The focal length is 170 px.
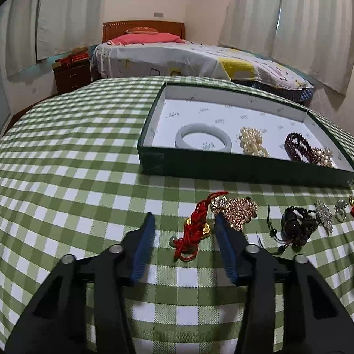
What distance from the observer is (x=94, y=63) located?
5.356 feet

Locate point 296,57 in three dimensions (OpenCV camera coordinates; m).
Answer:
(1.169, -1.195, 1.023)

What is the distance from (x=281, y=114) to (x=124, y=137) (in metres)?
0.323

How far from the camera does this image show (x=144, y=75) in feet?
2.774

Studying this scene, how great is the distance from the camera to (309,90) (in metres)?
1.018

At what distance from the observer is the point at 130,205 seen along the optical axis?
0.140 meters

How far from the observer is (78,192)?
145mm

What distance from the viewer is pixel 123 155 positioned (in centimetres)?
18.4

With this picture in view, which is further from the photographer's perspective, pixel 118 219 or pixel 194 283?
pixel 118 219

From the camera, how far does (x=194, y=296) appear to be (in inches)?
3.60

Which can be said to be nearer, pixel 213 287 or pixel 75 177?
pixel 213 287

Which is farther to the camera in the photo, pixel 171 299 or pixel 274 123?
pixel 274 123

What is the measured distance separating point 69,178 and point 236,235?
0.552 feet

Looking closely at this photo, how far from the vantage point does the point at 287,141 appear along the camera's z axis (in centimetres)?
21.3

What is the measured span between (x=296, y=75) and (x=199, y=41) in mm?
1714

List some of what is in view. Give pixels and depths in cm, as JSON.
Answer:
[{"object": "green-checked tablecloth", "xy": [62, 177], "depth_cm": 15.6}, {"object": "dark green tray", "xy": [239, 170], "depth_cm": 15.2}]

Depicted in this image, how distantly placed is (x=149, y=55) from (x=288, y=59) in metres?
1.445

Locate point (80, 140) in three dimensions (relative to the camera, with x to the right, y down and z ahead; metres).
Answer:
(-0.135, -0.050, 0.202)
